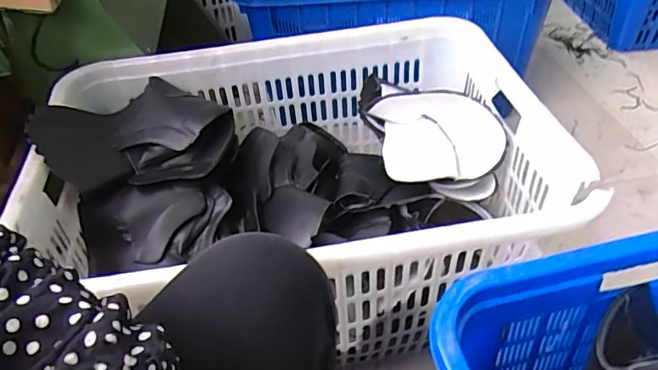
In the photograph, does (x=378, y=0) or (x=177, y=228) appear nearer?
(x=177, y=228)

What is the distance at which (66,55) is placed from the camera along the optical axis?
960 mm

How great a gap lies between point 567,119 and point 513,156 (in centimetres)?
62.6

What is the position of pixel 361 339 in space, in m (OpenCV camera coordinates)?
(0.046, 0.218, 0.722)

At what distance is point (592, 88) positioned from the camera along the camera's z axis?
1371 millimetres

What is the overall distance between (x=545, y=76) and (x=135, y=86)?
3.691 feet

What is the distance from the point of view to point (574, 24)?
1.597 meters

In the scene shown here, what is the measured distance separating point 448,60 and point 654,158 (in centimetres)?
58.4

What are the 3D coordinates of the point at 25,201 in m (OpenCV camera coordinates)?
(-0.384, 0.021, 0.648)

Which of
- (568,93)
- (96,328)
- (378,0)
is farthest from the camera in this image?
(568,93)

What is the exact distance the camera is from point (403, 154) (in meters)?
0.901

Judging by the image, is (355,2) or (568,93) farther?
(568,93)

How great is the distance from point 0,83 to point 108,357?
0.865m

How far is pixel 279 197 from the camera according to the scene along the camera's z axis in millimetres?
838

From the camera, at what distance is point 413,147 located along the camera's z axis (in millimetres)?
890

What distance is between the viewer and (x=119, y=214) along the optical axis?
2.499 feet

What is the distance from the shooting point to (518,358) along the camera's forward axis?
0.587 metres

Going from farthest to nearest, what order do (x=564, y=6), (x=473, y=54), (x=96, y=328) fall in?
(x=564, y=6)
(x=473, y=54)
(x=96, y=328)

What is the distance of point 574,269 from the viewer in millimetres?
517

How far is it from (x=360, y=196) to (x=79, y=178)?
434 millimetres

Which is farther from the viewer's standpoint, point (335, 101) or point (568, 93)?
point (568, 93)

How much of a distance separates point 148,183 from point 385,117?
1.315ft

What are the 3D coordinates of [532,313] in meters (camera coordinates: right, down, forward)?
(0.215, 0.136, 0.541)
